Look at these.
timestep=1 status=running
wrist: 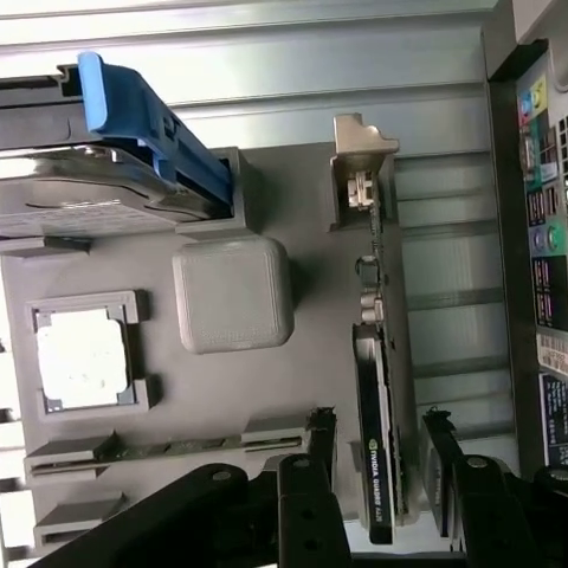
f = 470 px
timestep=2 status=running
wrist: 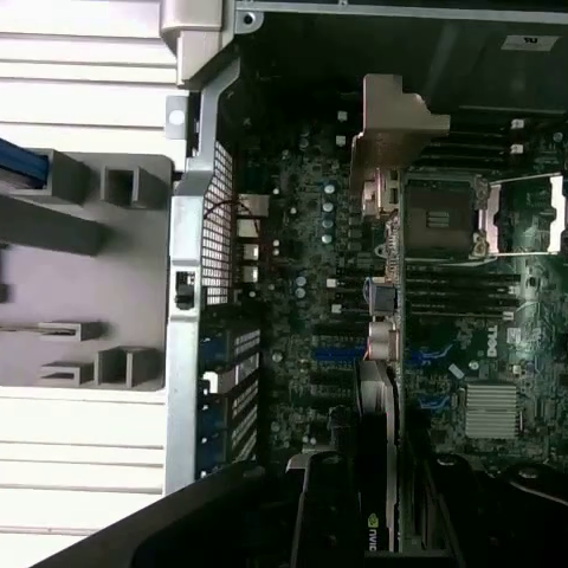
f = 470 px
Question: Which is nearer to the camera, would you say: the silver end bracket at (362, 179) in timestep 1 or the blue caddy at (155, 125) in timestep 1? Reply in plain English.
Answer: The blue caddy is closer to the camera.

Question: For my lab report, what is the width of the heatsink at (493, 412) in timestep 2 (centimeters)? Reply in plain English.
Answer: Something like 4.1 cm.

